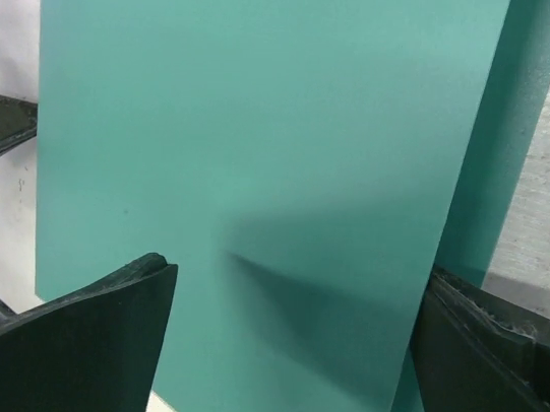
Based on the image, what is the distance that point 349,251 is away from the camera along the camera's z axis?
14.1 cm

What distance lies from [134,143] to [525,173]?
160mm

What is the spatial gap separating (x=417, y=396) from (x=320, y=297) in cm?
4.9

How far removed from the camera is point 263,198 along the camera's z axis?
0.161 m

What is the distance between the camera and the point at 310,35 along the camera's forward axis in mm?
144

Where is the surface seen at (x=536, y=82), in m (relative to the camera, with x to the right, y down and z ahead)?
(0.074, -0.035, 0.121)

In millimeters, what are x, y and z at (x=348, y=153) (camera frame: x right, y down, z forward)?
(23, -16, 139)

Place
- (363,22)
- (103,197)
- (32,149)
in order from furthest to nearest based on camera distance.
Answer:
(32,149), (103,197), (363,22)

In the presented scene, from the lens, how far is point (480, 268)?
13.6 centimetres

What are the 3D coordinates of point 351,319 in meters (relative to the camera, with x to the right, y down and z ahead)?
(0.025, 0.037, 0.144)

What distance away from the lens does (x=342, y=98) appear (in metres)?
0.139

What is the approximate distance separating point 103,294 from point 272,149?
78mm

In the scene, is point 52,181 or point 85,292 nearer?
point 85,292

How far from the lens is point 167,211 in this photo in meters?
0.196

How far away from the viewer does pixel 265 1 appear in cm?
15.3

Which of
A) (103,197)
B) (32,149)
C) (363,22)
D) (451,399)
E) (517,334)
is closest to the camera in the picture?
(517,334)

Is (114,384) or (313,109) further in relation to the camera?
(313,109)

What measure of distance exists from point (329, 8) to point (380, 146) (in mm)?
47

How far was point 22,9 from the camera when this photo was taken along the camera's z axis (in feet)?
0.943

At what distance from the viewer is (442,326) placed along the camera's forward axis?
4.21 inches

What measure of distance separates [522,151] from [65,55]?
0.219 m

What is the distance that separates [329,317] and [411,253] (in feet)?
0.124

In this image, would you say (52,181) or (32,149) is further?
(32,149)
